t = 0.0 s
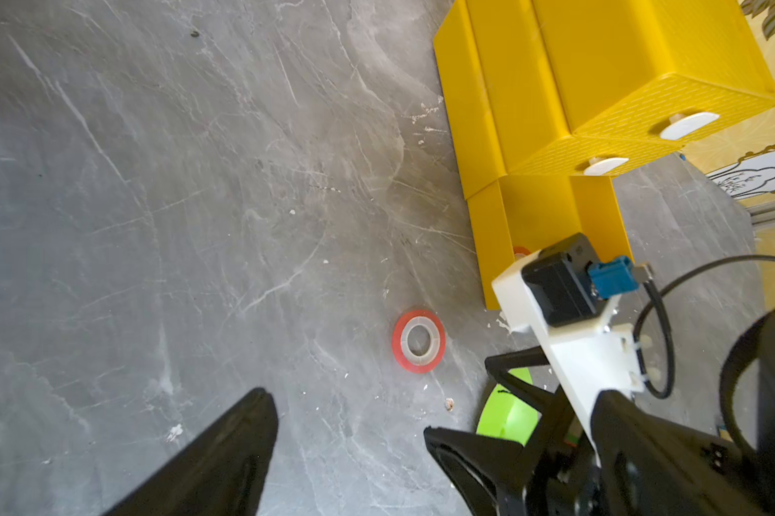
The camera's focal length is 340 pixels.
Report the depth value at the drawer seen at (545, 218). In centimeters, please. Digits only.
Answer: 44
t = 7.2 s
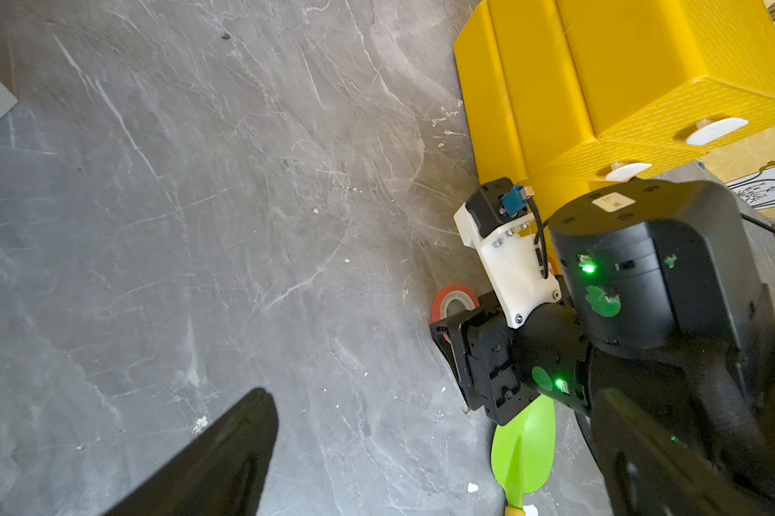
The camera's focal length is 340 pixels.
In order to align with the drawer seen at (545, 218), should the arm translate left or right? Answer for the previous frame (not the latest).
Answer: right
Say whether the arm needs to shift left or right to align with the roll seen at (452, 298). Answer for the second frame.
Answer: right
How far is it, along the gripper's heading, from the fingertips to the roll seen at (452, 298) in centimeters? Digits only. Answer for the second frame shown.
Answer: 20
